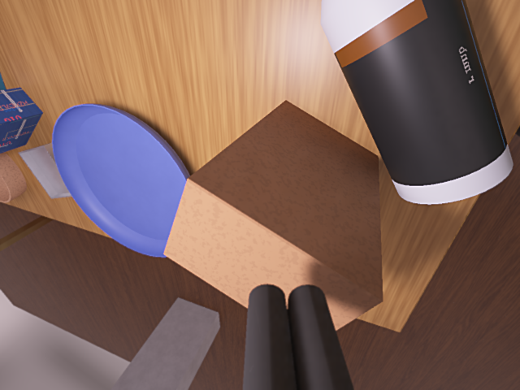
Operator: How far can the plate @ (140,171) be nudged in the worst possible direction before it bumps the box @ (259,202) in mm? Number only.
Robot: 86
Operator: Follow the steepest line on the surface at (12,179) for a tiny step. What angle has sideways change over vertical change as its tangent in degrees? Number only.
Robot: 6
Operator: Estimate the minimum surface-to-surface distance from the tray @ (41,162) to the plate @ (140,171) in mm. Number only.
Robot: 17
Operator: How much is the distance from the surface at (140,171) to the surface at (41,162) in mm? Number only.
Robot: 213
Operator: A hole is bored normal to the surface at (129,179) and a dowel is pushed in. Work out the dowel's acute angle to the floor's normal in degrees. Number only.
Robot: 0
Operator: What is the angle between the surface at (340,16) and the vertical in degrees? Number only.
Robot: 54
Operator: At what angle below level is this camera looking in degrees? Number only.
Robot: 52
